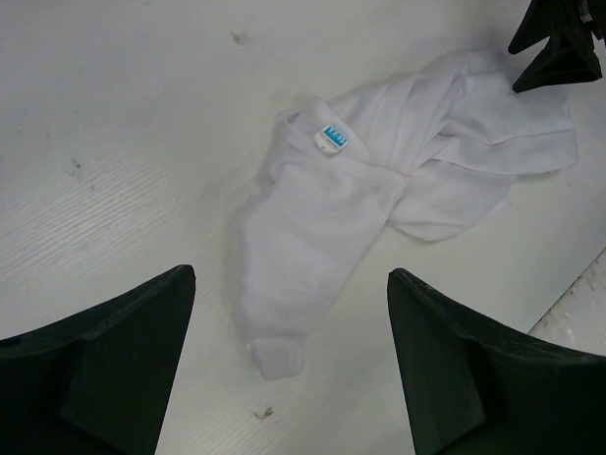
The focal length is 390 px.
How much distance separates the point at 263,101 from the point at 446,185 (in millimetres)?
207

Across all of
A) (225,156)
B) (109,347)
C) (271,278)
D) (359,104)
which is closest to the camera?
(109,347)

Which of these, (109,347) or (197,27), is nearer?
(109,347)

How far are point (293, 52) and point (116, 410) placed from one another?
14.64 inches

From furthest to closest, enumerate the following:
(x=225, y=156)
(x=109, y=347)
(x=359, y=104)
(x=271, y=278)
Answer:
(x=359, y=104) > (x=225, y=156) > (x=271, y=278) > (x=109, y=347)

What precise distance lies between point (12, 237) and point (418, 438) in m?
0.339

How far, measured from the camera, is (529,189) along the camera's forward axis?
1.473 ft

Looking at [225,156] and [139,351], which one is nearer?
[139,351]

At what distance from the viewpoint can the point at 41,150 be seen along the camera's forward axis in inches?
12.56

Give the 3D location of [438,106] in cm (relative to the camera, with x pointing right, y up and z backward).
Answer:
(14.3, 12.8, -40.5)

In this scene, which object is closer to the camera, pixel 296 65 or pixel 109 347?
pixel 109 347

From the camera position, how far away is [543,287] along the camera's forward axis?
0.440m

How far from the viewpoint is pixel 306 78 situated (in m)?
0.389

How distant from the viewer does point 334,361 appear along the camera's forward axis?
0.367m

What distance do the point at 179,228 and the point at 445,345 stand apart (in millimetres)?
293

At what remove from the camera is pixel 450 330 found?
0.084 meters

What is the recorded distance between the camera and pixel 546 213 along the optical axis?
452mm

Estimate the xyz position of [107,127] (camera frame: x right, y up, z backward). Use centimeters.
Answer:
(-17.1, 8.8, -33.5)

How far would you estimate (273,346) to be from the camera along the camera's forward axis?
1.147 ft

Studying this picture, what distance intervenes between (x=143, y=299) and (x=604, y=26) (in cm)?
42.2

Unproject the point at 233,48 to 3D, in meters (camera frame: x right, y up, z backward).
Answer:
(-0.067, 0.173, -0.372)

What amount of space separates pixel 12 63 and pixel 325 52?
28.1 centimetres

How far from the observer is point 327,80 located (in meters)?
0.394
